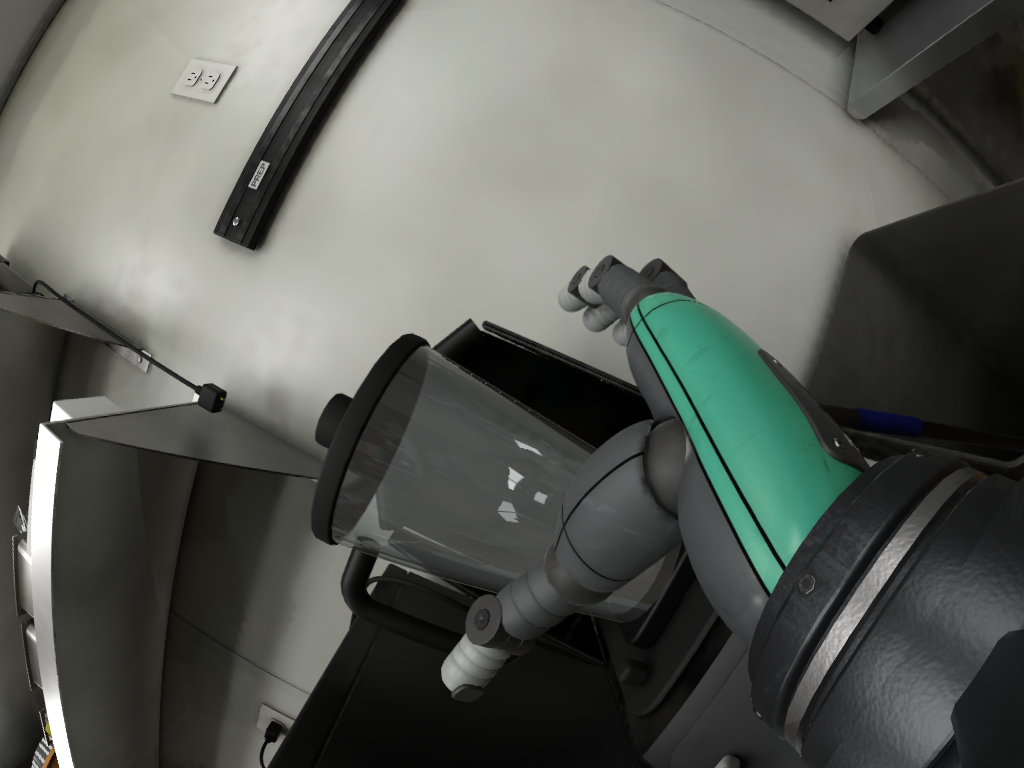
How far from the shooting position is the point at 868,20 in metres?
0.440

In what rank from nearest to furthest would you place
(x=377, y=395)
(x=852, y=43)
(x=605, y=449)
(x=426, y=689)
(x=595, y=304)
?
(x=605, y=449)
(x=595, y=304)
(x=377, y=395)
(x=426, y=689)
(x=852, y=43)

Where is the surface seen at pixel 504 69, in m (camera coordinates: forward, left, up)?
(0.560, 0.010, 0.430)

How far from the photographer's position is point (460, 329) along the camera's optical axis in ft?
1.237

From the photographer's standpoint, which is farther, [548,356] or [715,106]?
[715,106]

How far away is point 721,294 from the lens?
57.4 centimetres

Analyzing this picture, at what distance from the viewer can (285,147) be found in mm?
541

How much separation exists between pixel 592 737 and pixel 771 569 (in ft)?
1.268

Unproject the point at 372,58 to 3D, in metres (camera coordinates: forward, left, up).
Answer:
(0.558, 0.199, 0.465)

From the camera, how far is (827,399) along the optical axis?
1.835 ft

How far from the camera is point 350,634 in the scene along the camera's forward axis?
0.352 m

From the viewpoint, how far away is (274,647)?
1.956 feet

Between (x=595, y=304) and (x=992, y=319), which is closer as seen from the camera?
(x=595, y=304)

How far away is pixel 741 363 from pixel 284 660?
0.772 meters

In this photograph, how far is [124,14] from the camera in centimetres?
54.4

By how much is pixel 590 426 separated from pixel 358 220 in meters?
0.397

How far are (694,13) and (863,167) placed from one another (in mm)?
359

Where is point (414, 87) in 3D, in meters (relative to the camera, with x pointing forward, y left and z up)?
(0.561, 0.133, 0.405)

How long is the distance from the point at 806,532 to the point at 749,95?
2.414ft

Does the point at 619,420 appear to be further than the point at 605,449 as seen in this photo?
Yes

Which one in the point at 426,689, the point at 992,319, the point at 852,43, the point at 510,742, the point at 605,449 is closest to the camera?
the point at 605,449

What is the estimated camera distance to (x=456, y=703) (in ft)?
1.059

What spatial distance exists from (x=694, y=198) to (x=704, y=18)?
32.9 centimetres
